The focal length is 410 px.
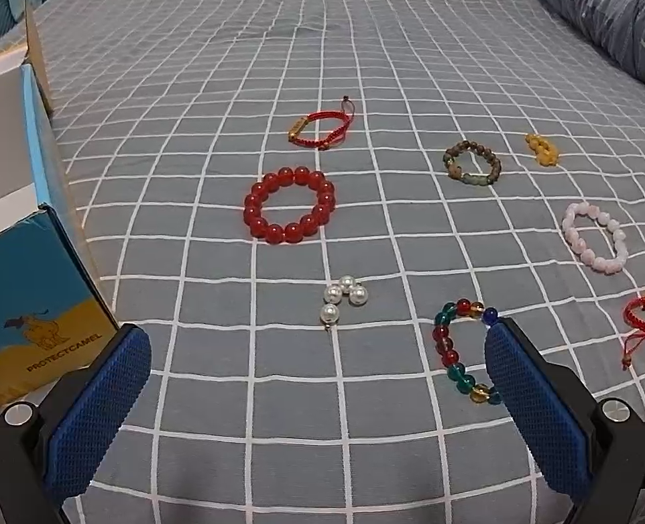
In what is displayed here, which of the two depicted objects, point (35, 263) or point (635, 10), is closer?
point (35, 263)

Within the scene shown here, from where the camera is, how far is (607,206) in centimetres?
32.9

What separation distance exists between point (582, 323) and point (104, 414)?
28.3cm

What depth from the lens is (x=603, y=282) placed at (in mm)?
274

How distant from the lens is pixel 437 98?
1.511ft

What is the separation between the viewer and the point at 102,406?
0.265 ft

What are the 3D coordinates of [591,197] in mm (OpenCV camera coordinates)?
(261, -55, 336)

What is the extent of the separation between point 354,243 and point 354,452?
0.497 ft

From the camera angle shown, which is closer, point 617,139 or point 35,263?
point 35,263

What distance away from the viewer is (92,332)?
0.699 ft

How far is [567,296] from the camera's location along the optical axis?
10.31 inches

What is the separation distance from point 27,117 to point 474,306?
0.313m

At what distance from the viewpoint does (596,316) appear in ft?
0.817

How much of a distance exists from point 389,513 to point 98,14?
1.093 metres

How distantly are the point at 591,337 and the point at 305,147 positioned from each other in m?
0.294

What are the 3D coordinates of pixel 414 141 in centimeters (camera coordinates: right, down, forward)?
(9.1, -11.6, 38.5)

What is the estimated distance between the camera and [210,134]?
393mm

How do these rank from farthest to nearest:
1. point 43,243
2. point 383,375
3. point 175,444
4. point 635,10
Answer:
point 635,10 → point 383,375 → point 175,444 → point 43,243

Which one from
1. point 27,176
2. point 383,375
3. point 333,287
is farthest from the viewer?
point 27,176

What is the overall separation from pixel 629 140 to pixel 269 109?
0.461 m

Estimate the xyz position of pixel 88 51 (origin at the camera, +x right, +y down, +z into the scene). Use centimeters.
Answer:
(-45.0, -38.7, 61.7)

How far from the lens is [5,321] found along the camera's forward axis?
0.165m
